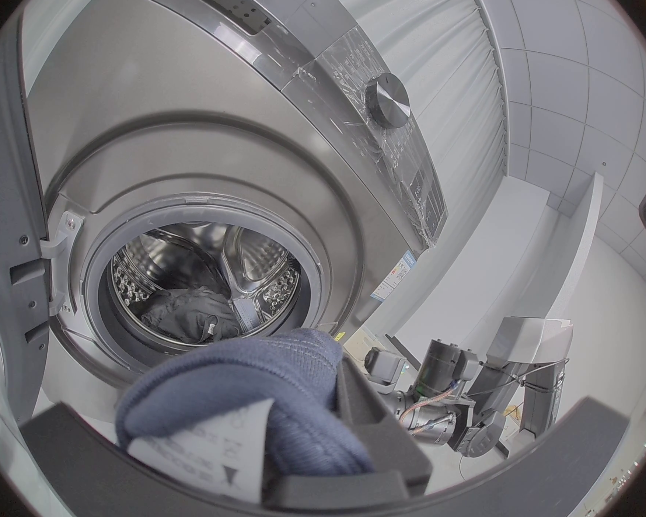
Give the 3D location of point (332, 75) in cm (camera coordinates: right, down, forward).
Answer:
(0.9, -15.4, 12.0)

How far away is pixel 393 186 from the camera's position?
0.745 ft

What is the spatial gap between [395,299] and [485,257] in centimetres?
139.2

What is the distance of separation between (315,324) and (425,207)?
26.8 centimetres

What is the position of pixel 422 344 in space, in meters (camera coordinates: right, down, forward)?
(1.245, 1.091, 2.133)

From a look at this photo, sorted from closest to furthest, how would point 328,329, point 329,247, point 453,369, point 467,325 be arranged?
point 453,369 < point 329,247 < point 328,329 < point 467,325

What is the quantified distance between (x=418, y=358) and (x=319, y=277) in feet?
8.261

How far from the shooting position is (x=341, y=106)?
0.143 meters

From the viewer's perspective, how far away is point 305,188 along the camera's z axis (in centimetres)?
19.0

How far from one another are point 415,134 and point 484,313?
2.558 meters

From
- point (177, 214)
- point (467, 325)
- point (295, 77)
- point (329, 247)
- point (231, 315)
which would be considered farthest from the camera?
point (467, 325)

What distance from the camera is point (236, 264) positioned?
1.673 ft

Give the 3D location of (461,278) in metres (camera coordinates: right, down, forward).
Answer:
(1.728, 0.267, 2.066)

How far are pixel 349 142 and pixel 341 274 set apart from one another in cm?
18.3

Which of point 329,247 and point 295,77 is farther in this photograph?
point 329,247

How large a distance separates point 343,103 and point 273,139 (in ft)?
0.237

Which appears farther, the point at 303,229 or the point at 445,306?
the point at 445,306

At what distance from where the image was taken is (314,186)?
0.193 meters

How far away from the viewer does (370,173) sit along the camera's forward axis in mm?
202

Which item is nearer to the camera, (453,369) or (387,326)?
(453,369)

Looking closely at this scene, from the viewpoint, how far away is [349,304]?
0.336m

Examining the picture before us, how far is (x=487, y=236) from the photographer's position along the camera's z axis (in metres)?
2.007

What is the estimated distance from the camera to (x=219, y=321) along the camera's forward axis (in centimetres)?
35.1
